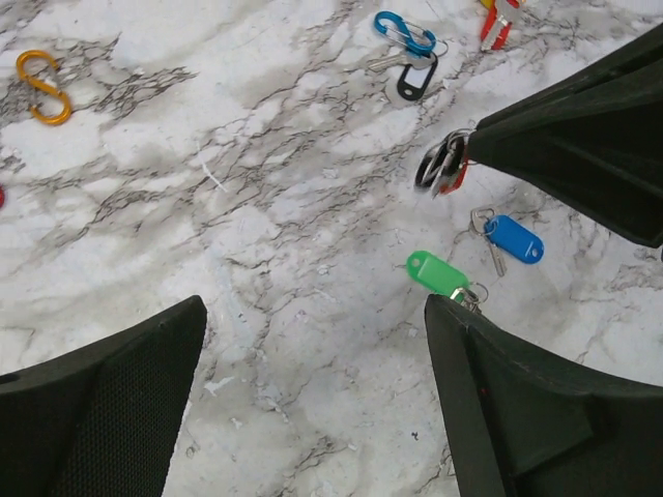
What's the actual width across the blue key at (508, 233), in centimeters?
2.2cm

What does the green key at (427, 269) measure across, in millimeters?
22mm

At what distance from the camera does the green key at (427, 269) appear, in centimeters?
28.2cm

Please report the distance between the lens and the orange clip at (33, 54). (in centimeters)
26.0cm

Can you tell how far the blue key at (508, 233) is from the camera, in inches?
11.6in

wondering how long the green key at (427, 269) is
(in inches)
1.6in

